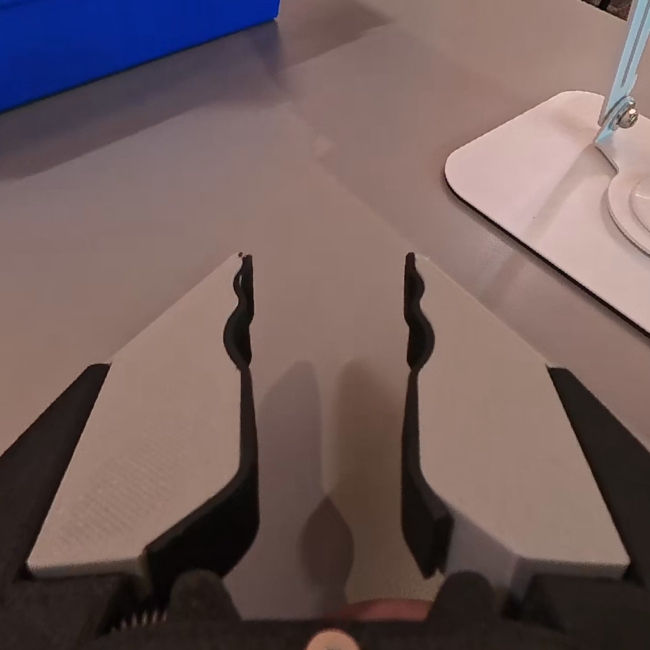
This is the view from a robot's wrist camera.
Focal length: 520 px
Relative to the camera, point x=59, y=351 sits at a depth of 19.5 cm.
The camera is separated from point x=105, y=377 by 9.0 cm.
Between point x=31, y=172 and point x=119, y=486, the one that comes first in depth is point x=119, y=486.
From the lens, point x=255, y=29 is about 35.4 cm away.
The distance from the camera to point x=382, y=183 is 27.2 cm.
